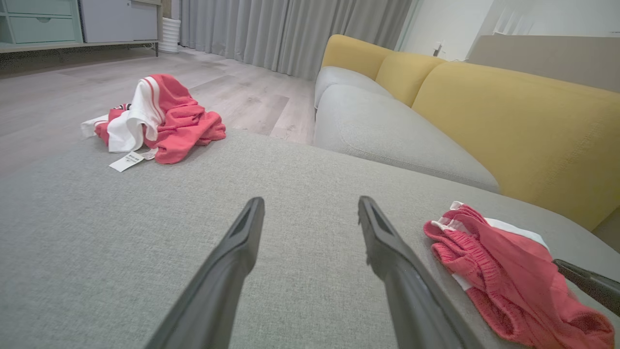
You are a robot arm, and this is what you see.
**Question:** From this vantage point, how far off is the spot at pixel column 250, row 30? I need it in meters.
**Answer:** 3.262 meters.

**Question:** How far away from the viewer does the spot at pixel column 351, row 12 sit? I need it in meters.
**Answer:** 3.159 meters.

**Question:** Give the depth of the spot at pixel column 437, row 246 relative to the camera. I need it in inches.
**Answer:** 10.5 inches.

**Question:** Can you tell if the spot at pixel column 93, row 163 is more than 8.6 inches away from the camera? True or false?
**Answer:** True.

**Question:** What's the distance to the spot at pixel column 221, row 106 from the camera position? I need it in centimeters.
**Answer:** 164.9 centimeters.

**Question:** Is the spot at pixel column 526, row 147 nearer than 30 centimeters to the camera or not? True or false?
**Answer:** False.

